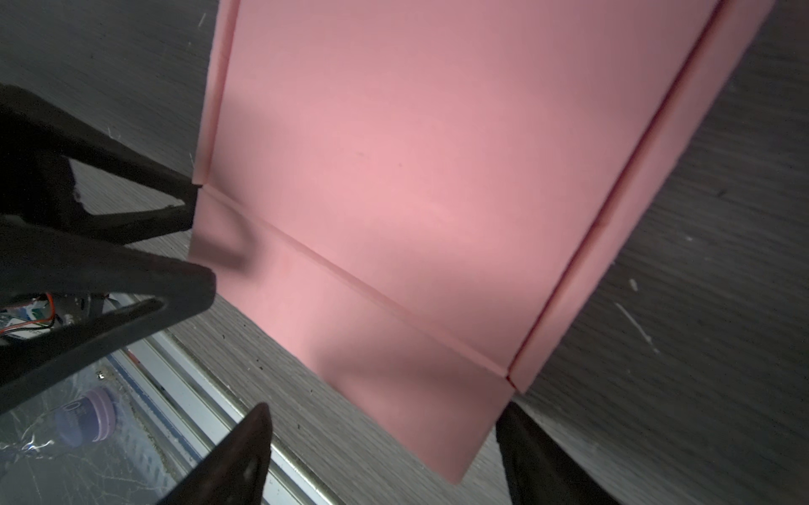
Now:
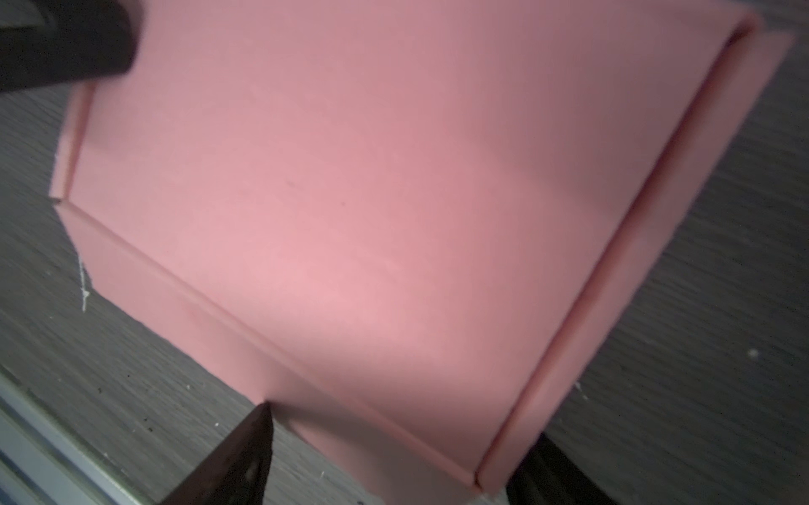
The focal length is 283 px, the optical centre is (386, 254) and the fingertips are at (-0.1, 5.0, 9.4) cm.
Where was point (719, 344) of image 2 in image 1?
out of view
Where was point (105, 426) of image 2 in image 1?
[228, 365]
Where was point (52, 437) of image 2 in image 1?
[191, 371]
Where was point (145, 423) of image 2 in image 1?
[257, 363]
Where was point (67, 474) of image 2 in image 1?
[201, 400]
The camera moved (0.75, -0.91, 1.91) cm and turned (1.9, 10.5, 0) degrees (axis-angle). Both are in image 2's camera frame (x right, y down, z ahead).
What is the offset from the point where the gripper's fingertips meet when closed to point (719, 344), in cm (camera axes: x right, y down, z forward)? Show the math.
Same point in image 1: out of view, so can't triangulate
Depth by eye ≈ 8.7 cm
Right of the camera ≈ 10.2 cm
Down from the camera ≈ 2.6 cm
From the fingertips = (right, down, depth) - fingertips = (10.2, 2.6, 8.7) - (-0.1, 5.0, 9.4) = (10.3, -2.4, -0.7) cm
Between the fingers? no
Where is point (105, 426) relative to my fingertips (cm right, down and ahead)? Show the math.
Same point in image 1: (228, 365)
Lens distortion: small
Corrected for the turn = (228, 365) rotated by (-1.9, -10.5, 0) degrees = (148, 392)
Parallax in x = 148 - 105 = 43 px
Pixels from centre = 148 - 386 = -238 px
Depth = (focal length * move right - pixels from centre * move ahead) / parallax = (283 * 0.75 - (-238) * 1.91) / 43 = (212.25 - (-454.58)) / 43 = 666.83 / 43 = 15.5 cm
Right of the camera ≈ -15.4 cm
Down from the camera ≈ 8.9 cm
From the fingertips = (right, down, depth) - fingertips = (-15.4, 8.9, 15.5) - (-0.1, 5.0, 9.4) = (-15.3, 3.9, 6.1) cm
Between the fingers? no
